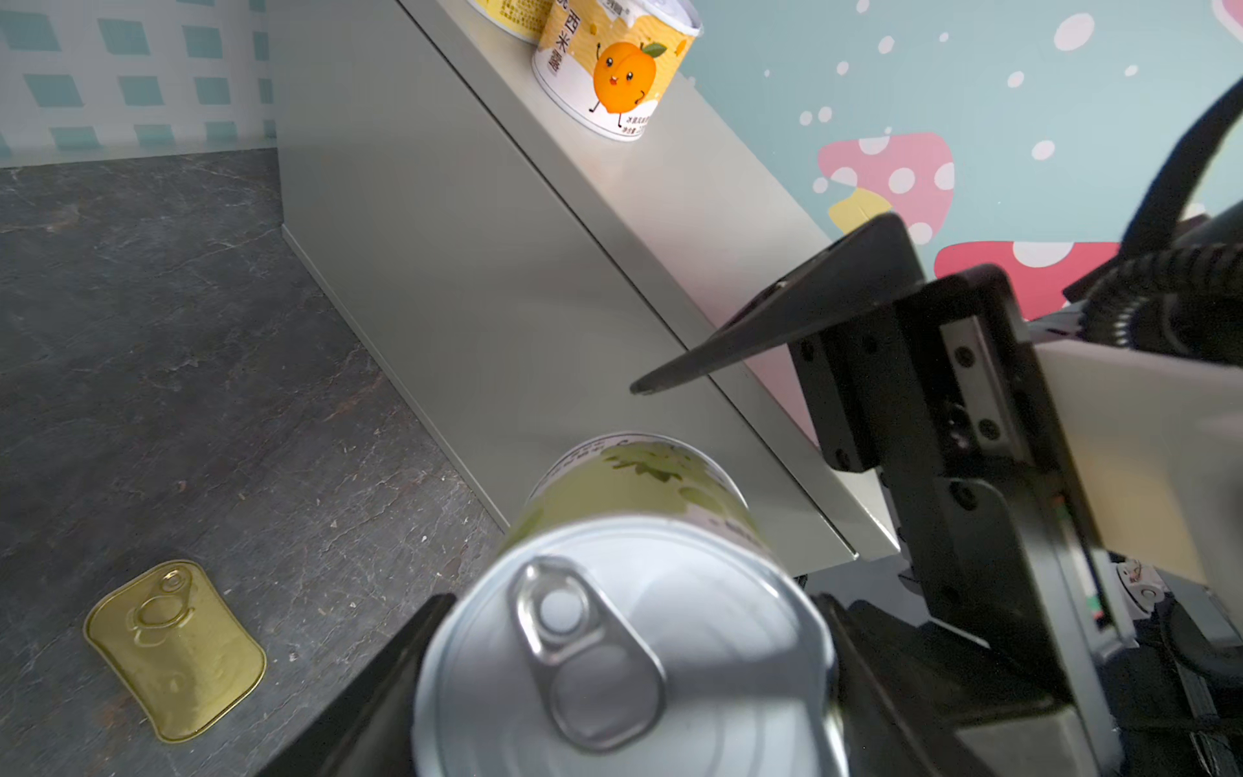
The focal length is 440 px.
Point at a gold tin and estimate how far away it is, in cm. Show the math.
Position in the image: (175, 649)
Edges: (129, 581), (225, 714)
Size in the image = √((225 − 129)² + (714 − 581)²) = 164 px
Real size ≈ 10.1 cm
Depth = focal length × real size / size in the image = 440 × 10.1 / 164 = 27.1 cm
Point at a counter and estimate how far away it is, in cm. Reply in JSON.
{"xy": [612, 175], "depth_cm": 23.1}
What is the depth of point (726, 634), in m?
0.072
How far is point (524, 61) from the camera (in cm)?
24.3
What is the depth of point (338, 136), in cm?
34.3
